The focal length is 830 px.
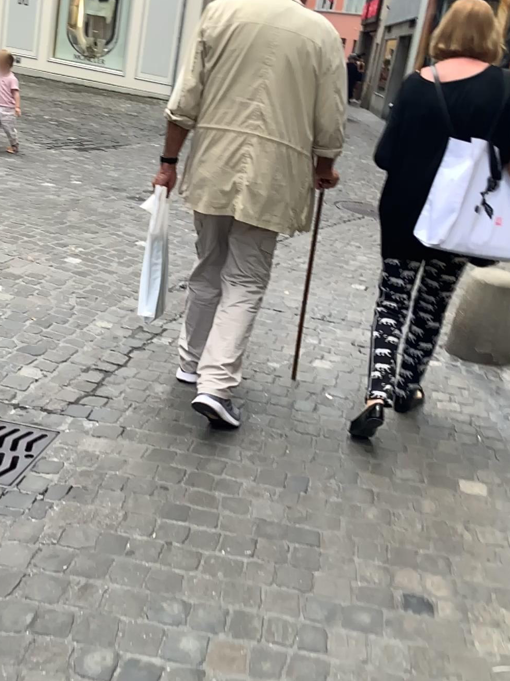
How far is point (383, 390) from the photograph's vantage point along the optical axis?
2.97 meters

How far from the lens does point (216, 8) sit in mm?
2740

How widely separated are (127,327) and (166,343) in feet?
0.80

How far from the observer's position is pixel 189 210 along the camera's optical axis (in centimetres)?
291

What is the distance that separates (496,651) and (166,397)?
1550 mm

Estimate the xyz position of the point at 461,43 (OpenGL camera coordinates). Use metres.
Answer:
(0.70, 1.01, -2.75)

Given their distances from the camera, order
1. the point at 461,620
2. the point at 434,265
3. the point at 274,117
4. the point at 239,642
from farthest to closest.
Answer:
the point at 434,265
the point at 274,117
the point at 461,620
the point at 239,642

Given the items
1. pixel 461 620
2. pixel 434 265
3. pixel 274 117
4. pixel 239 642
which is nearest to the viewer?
pixel 239 642

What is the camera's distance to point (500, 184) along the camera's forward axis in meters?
2.82

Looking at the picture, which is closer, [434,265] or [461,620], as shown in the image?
[461,620]

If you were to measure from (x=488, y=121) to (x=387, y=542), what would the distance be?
55.6 inches

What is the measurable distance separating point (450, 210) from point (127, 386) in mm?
1394

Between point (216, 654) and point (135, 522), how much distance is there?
0.56m

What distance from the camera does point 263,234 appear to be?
2.97 m

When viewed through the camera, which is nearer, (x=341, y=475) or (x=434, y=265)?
(x=341, y=475)

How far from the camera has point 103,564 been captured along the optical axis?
85.9 inches

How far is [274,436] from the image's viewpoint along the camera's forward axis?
3.00 meters

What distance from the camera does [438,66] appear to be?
2.77m

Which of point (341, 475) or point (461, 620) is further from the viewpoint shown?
point (341, 475)

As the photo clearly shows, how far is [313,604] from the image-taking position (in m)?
2.14

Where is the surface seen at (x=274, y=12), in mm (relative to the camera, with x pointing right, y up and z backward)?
(66, 1083, -2679)

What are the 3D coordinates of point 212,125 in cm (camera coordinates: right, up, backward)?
(-14, 73, -276)

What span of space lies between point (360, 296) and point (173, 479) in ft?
8.21
